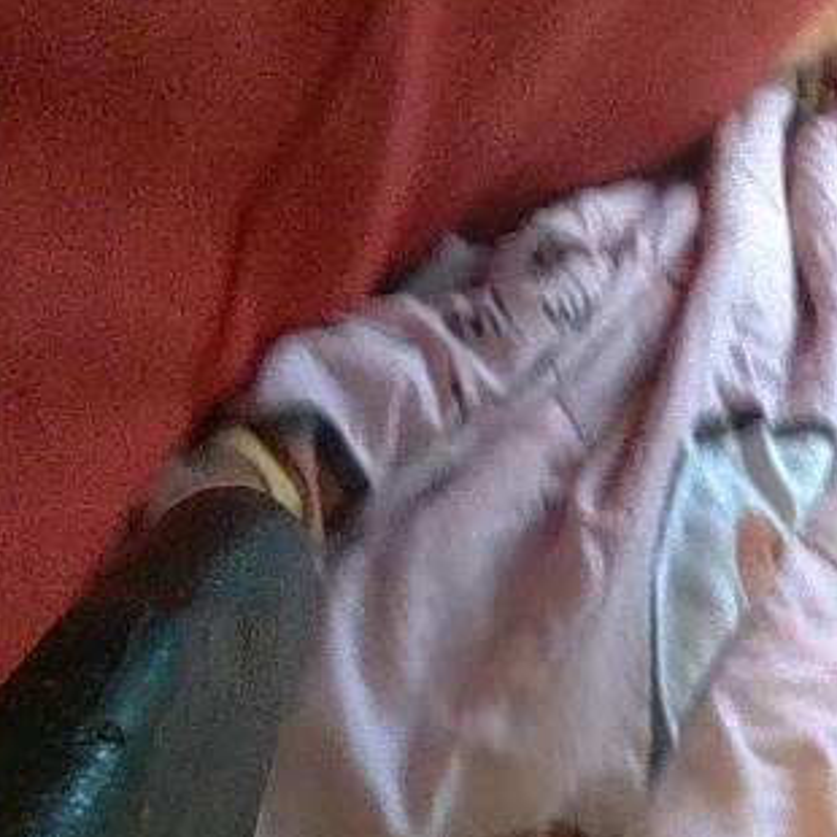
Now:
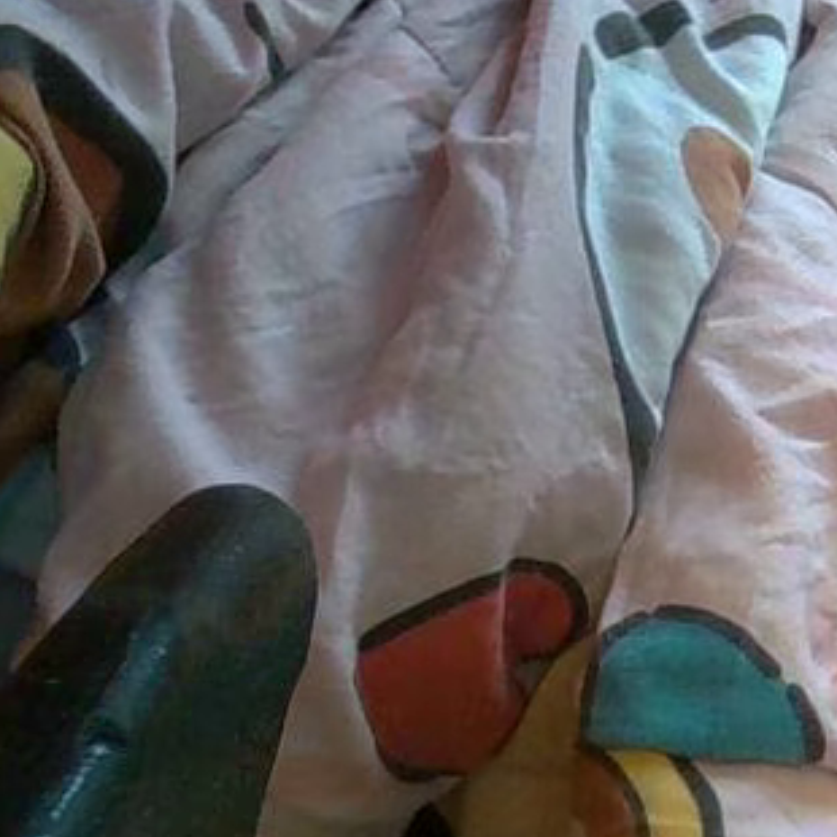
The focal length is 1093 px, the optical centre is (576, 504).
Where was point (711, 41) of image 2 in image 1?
[777, 437]
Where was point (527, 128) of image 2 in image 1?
[628, 511]
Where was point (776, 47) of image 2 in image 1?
[825, 446]
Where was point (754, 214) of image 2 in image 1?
[781, 577]
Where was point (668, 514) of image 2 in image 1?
[666, 812]
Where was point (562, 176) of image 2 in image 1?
[645, 548]
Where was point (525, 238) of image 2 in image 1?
[609, 591]
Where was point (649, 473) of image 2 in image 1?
[660, 778]
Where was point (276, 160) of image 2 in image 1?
[448, 491]
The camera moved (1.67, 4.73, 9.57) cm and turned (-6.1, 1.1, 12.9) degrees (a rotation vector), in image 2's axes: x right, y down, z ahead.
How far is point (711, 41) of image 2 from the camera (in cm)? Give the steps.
Match in image 1: (777, 437)
Lens distortion: small
Corrected for the turn = (777, 437) rotated by (6.1, -1.1, -12.9) degrees = (725, 279)
Shift in y = 279 - 41 = 238 px
Pixels from centre = 279 - 504 = -225 px
Depth = (focal length * move down - pixels from centre * move ahead) / shift = (1093 * 4.73 - (-225) * 9.57) / 238 = (5169.89 - (-2153.25)) / 238 = 7323.14 / 238 = 30.8 cm
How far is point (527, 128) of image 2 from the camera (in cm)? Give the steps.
Match in image 1: (628, 511)
Lens distortion: small
Corrected for the turn = (628, 511) rotated by (6.1, -1.1, -12.9) degrees = (595, 386)
Shift in y = 386 - 128 = 258 px
Pixels from centre = 386 - 504 = -118 px
Depth = (focal length * move down - pixels from centre * move ahead) / shift = (1093 * 4.73 - (-118) * 9.57) / 258 = (5169.89 - (-1129.26)) / 258 = 6299.15 / 258 = 24.4 cm
